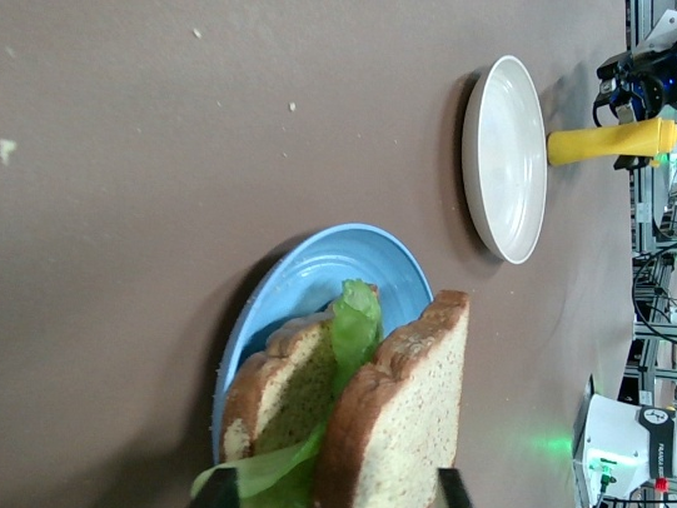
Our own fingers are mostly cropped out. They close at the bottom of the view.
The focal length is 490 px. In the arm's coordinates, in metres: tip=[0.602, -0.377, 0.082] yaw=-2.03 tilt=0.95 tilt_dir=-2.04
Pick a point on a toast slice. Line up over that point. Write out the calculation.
Toast slice: at (393, 426)
Going straight down, the gripper lands at: (266, 465)
Error right in the image ≈ 0.036 m
Error up in the image ≈ 0.011 m
Image right, in the arm's axes = (cos(yaw), sin(yaw)) = (cos(-2.03), sin(-2.03)) = (-0.443, -0.896)
Image up, in the arm's axes = (-sin(yaw), cos(yaw)) = (0.896, -0.443)
Move = error right × image right + error up × image up = 0.036 × (-0.443, -0.896) + 0.011 × (0.896, -0.443) = (-0.006, -0.037) m
New position = tip + move = (0.602, -0.377) + (-0.006, -0.037) = (0.596, -0.414) m
Length of the move = √((-0.006)² + (-0.037)²) = 0.037 m
Lined up already (within 0.02 m)? 0.037 ≥ 0.02, so no
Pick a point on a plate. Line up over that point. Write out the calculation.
Plate: at (504, 157)
Going straight down, the gripper lands at: (266, 465)
Error right in the image ≈ 0.396 m
Error up in the image ≈ 0.183 m
Image right, in the arm's axes = (cos(yaw), sin(yaw)) = (cos(-2.03), sin(-2.03)) = (-0.443, -0.896)
Image up, in the arm's axes = (-sin(yaw), cos(yaw)) = (0.896, -0.443)
Move = error right × image right + error up × image up = 0.396 × (-0.443, -0.896) + 0.183 × (0.896, -0.443) = (-0.011, -0.436) m
New position = tip + move = (0.602, -0.377) + (-0.011, -0.436) = (0.591, -0.813) m
Length of the move = √((-0.011)² + (-0.436)²) = 0.436 m
Lined up already (within 0.02 m)? 0.436 ≥ 0.02, so no
